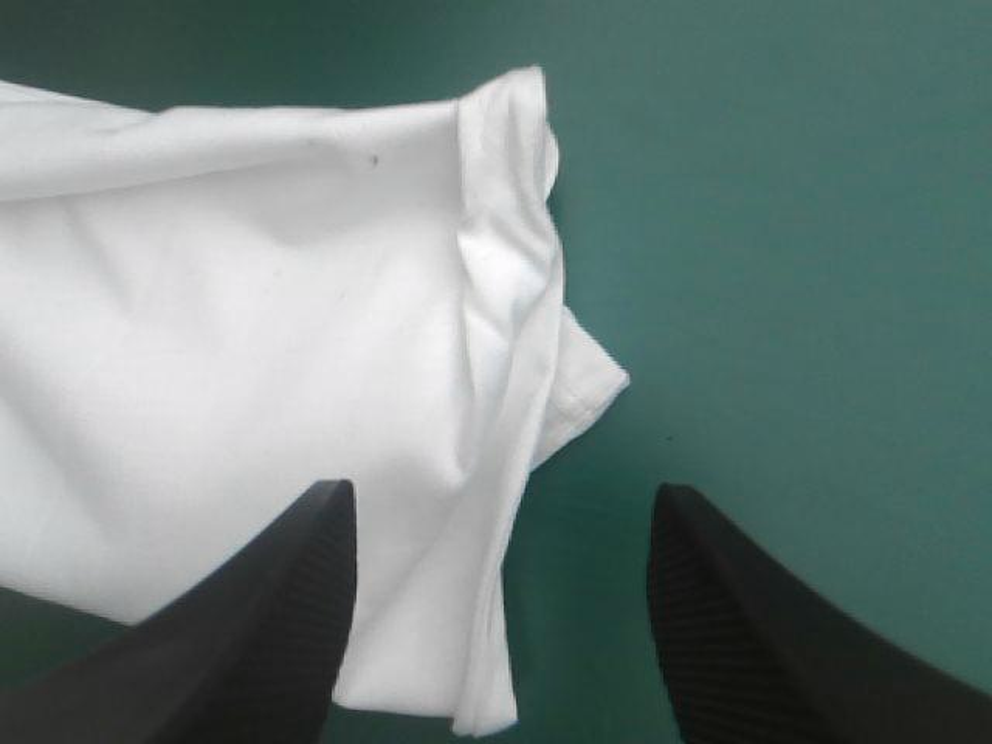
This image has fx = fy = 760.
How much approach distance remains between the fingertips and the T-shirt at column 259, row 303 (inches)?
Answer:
5.2in
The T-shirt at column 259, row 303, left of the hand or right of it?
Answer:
left
